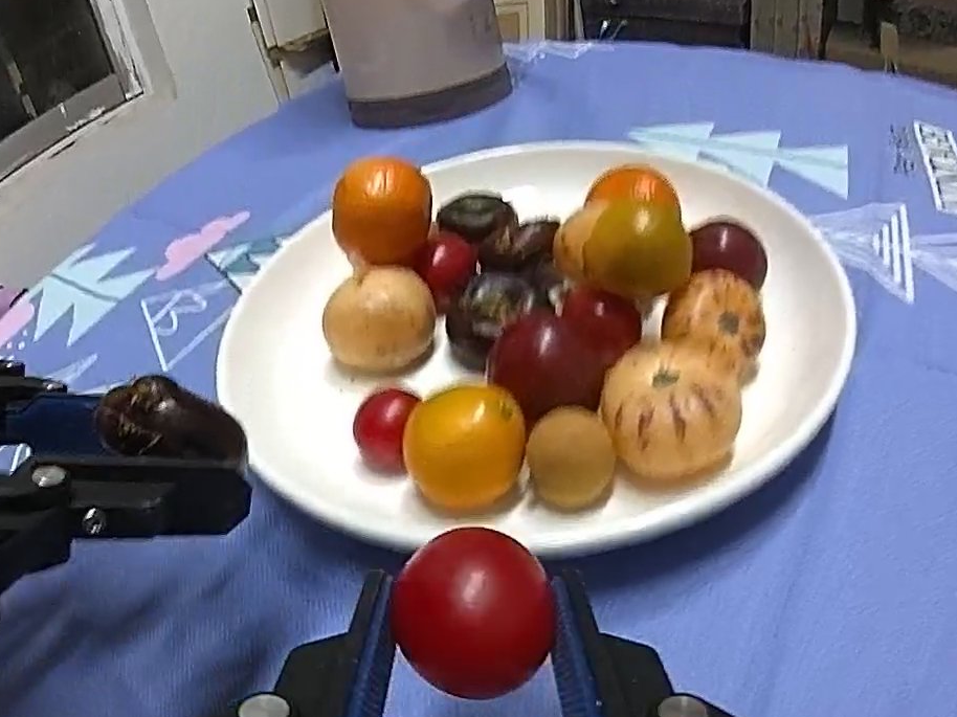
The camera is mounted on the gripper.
Prompt: If a curtain were drawn across the photo starting from the right edge, would the white plate at (295, 402) be hidden before the centre is?
Response: no

Prompt: In a top-bottom mirrored copy of this photo, which side shows the white plate at (295, 402), left or right?
Response: left

